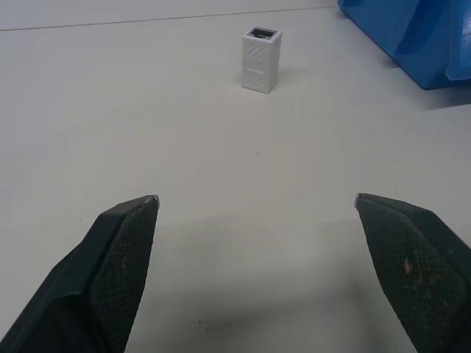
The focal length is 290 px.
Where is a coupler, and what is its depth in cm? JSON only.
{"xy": [262, 60], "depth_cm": 18.6}
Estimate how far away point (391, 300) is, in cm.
7.9
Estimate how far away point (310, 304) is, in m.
0.105
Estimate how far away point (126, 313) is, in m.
0.072
